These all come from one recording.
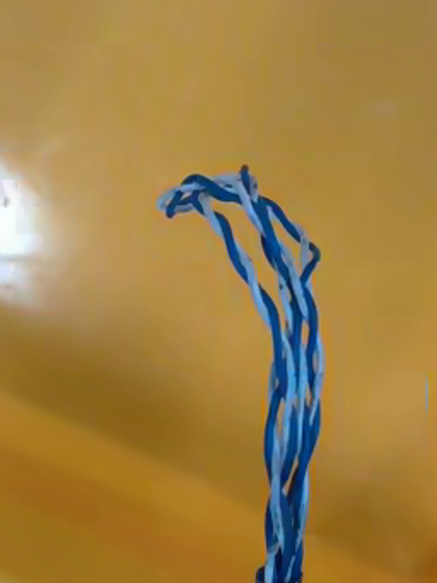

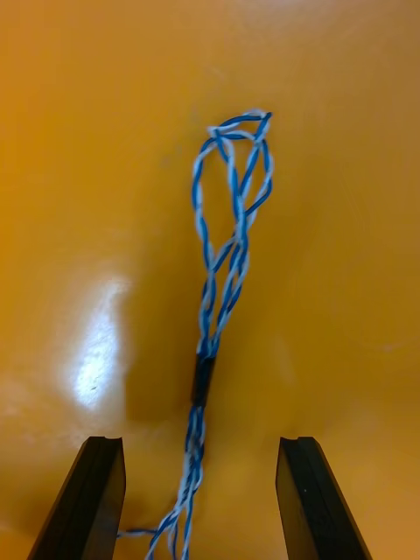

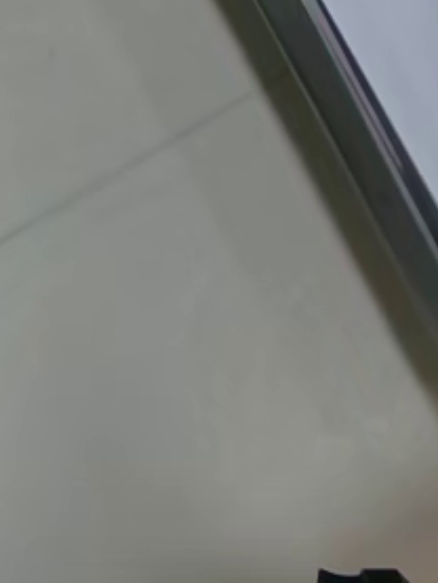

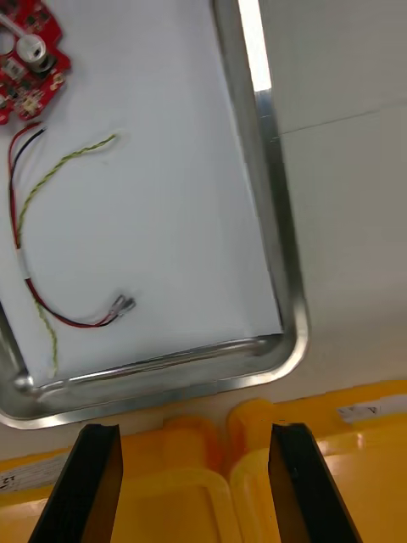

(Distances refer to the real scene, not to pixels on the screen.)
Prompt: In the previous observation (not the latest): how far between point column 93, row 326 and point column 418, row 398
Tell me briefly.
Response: 115 millimetres or so.

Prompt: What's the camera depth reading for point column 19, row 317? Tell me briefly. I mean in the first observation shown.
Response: 207 millimetres, roughly.

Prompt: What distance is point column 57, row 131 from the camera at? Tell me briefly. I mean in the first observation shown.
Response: Roughly 187 millimetres.

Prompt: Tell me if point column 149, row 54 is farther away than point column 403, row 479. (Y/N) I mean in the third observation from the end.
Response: N

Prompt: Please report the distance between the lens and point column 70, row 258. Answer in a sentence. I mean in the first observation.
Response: Point column 70, row 258 sits about 201 millimetres away.

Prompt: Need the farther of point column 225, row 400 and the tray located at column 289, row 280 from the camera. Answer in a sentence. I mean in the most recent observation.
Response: That's point column 225, row 400.

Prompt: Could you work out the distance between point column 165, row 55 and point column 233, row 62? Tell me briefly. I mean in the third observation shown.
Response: Looks like 22 millimetres.

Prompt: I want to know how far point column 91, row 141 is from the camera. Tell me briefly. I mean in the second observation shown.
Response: Somewhere near 94 millimetres.

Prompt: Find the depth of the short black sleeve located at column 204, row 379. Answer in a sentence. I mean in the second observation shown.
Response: That's 109 millimetres.

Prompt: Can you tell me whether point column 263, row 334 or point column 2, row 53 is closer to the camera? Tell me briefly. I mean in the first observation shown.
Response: point column 2, row 53

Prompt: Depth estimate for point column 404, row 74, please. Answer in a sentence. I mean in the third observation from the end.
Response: It's 85 millimetres away.

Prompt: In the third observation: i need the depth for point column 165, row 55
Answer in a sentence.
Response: It's 260 millimetres away.

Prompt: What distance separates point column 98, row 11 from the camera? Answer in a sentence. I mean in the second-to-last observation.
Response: It's roughly 254 millimetres from the lens.

